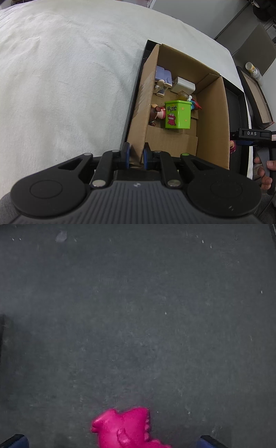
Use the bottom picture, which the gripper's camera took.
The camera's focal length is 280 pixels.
The camera depth at the black tray located at (142,310) is 19.6 cm.
In terms of distance to the camera, between the spot at (181,425) and the spot at (110,294) the larger belongs to the spot at (110,294).
The distance between the lens and the spot at (28,437) is 17.3 cm.
The vector from the spot at (256,369) to the spot at (64,446) has a length of 13.8 cm.
The range from the camera to the spot at (43,369) is 18.8 cm.
The distance separating the spot at (181,425) and the black tray located at (142,310) is roughly 8.2 cm.
